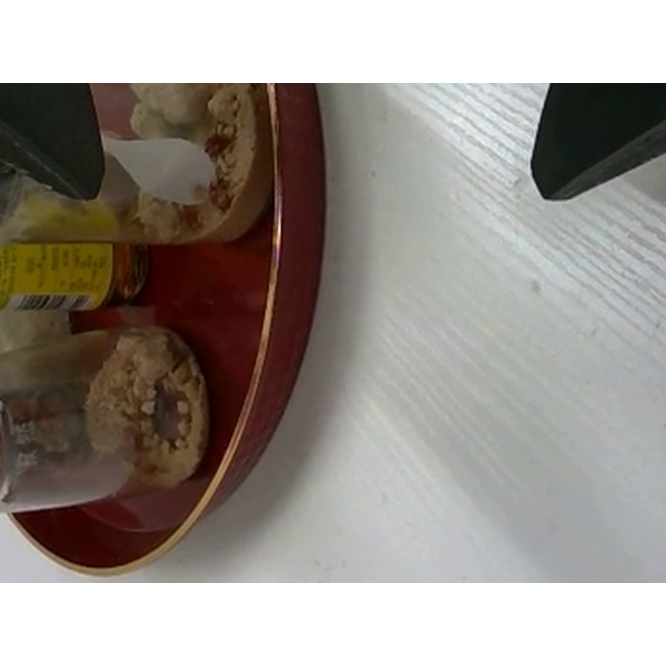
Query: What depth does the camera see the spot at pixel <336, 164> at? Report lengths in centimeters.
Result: 22.4 cm
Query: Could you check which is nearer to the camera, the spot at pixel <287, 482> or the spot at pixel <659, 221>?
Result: The spot at pixel <659, 221>
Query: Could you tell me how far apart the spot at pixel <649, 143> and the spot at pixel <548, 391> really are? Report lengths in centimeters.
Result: 8.2 cm
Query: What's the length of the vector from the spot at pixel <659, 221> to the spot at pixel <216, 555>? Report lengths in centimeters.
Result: 19.9 cm
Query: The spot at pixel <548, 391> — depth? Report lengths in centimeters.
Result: 18.3 cm
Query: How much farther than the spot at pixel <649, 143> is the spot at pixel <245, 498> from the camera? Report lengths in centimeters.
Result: 15.6 cm
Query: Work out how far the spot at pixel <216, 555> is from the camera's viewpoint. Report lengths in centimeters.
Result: 28.4 cm
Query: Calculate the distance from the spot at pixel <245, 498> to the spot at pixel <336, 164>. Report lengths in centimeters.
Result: 12.3 cm
